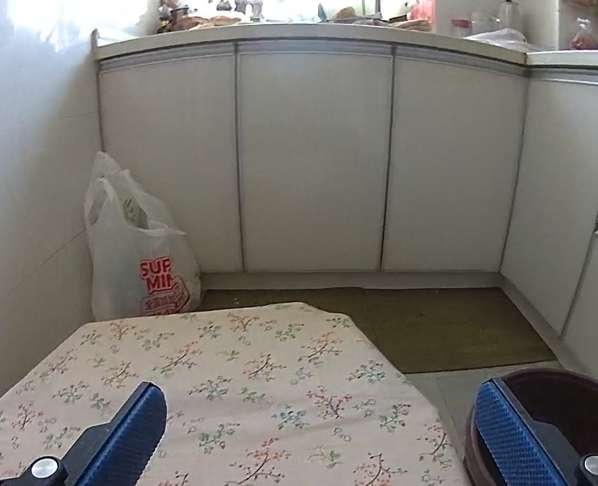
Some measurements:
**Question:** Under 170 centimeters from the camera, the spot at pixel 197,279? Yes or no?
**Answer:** Yes.

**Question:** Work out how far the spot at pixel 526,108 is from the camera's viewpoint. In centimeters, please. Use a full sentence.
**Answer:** The distance between the lens and the spot at pixel 526,108 is 93.2 centimeters.

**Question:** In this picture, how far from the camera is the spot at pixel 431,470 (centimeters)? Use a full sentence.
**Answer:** In camera coordinates, the spot at pixel 431,470 has a depth of 32.5 centimeters.

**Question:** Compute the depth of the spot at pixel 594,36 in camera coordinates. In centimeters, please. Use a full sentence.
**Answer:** From where the picture was taken, the spot at pixel 594,36 is about 88.4 centimeters away.

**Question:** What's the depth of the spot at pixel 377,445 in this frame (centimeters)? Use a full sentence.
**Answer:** The depth of the spot at pixel 377,445 is 36.4 centimeters.

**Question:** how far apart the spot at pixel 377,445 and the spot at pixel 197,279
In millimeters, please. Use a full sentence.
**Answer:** The straight-line distance between the spot at pixel 377,445 and the spot at pixel 197,279 is 800 millimeters.

